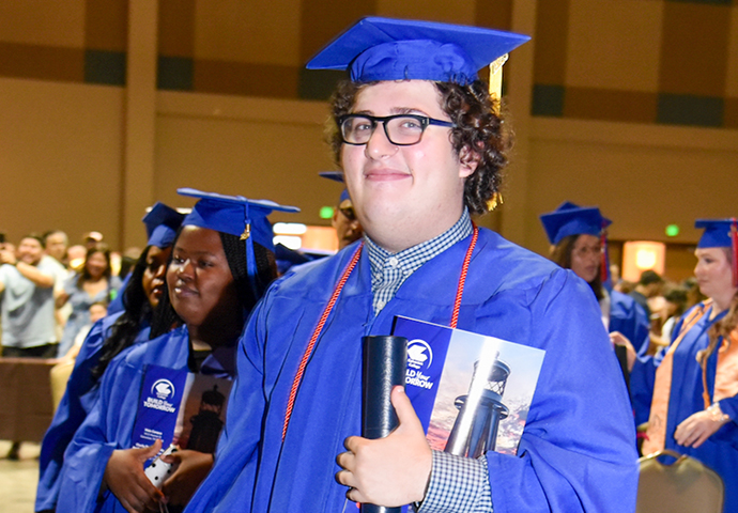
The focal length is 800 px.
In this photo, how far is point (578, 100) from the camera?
14125mm

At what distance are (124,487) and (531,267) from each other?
5.23 ft

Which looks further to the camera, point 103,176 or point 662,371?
point 103,176

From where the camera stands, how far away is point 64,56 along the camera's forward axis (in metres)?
12.9

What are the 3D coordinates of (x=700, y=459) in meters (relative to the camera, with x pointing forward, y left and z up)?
(3.94, -1.63, -1.00)

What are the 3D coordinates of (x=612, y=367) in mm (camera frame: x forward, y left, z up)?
(1353, -411, -187)

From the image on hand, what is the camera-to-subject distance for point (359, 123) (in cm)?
153

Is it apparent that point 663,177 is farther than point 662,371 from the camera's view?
Yes

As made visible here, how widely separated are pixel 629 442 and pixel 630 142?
541 inches

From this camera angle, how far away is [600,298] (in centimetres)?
496

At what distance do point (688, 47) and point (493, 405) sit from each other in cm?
1472

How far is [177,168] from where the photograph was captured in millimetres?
13008

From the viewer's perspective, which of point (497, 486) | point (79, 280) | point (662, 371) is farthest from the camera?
point (79, 280)

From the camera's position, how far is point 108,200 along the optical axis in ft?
42.2

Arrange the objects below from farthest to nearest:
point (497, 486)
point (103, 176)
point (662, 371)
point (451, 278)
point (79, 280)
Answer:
1. point (103, 176)
2. point (79, 280)
3. point (662, 371)
4. point (451, 278)
5. point (497, 486)

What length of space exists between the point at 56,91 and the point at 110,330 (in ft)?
34.8

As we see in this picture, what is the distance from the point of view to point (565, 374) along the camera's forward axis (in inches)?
51.3

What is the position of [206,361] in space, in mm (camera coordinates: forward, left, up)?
(2572, 520, -338)

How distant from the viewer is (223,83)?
13211mm

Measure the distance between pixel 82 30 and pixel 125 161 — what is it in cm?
223

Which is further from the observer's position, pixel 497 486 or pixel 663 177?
pixel 663 177

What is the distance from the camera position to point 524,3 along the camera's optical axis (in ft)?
44.5

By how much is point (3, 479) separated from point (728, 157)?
1291 cm
